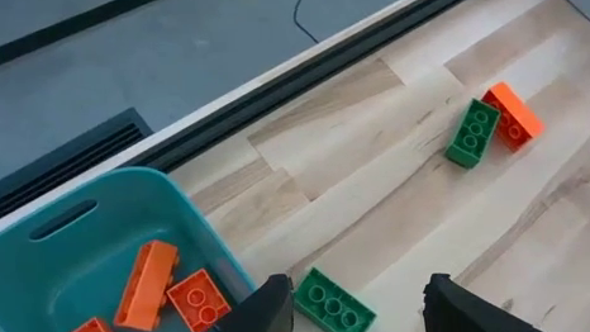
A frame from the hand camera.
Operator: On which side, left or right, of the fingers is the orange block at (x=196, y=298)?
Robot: left
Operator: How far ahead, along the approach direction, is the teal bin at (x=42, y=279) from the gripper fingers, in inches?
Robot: 6.6
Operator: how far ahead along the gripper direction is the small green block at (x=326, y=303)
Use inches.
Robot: 7.1
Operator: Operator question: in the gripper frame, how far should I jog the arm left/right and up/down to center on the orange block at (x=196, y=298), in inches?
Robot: left 4.1, down 4.1
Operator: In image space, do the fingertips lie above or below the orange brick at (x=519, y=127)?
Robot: below
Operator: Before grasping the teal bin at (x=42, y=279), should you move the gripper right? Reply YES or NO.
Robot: NO
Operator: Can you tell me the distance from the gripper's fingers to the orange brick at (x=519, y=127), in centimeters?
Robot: 35.6
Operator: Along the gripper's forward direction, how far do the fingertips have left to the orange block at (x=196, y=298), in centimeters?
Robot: 17.3
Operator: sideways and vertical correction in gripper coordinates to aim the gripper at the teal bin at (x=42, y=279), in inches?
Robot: left 8.5, down 3.4
